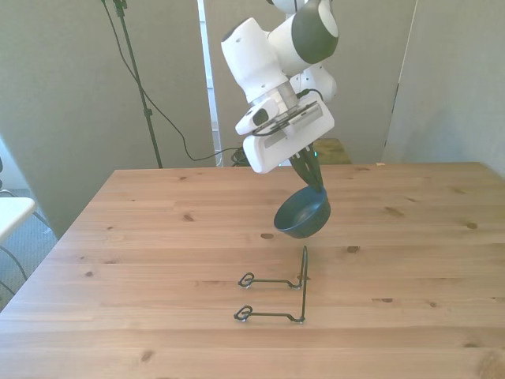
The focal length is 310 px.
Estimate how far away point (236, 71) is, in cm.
55.6
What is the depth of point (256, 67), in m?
0.54
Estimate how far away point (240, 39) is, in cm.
53.2
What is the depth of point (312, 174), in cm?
61.3
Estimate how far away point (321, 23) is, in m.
0.53
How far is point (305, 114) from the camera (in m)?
0.60
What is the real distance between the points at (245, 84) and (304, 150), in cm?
16.6
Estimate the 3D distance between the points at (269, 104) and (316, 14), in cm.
16.7
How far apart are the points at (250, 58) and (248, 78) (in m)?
0.03
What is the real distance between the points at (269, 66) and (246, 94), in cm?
6.3
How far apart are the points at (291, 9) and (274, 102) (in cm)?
31.8
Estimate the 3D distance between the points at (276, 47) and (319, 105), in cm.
13.7
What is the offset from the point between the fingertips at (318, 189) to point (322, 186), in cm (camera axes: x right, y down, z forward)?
0.6, -0.5, -0.9
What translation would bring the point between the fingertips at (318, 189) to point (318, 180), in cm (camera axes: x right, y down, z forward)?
-0.3, -1.7, -1.2
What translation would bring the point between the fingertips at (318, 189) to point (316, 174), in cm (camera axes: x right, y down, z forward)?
-0.6, -3.0, -1.4
